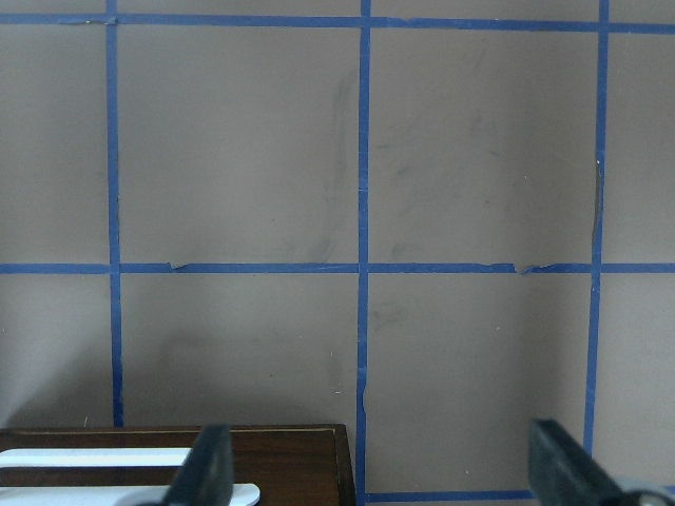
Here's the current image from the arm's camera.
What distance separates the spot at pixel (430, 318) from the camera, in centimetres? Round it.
Roughly 50 centimetres.
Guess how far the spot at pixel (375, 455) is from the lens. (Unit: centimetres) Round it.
Roughly 50 centimetres.
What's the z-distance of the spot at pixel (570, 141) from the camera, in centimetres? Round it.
Roughly 49 centimetres.
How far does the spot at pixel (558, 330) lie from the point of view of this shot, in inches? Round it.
Roughly 20 inches.
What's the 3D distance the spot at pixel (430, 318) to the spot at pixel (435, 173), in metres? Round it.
Roughly 0.15 metres.
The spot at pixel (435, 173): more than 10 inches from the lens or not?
Yes.
